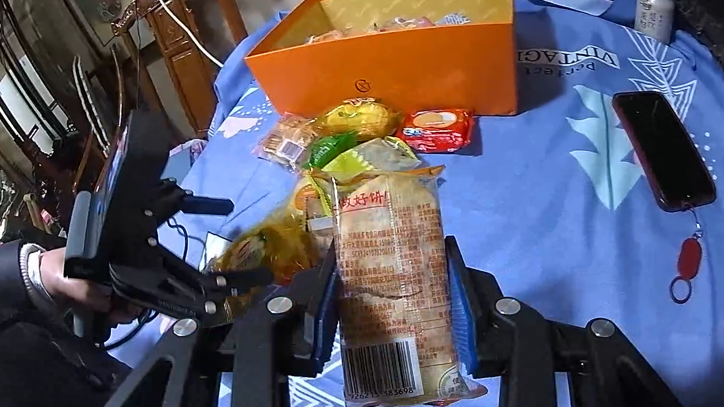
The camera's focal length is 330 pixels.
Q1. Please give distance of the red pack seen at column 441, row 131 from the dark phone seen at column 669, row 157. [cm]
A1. 24.3

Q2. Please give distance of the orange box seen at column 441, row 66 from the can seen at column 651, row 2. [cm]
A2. 34.7

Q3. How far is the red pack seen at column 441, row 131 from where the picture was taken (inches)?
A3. 12.6

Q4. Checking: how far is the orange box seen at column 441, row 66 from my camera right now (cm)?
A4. 31.5

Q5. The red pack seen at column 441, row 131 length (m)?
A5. 0.076

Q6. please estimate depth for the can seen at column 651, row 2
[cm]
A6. 31.1

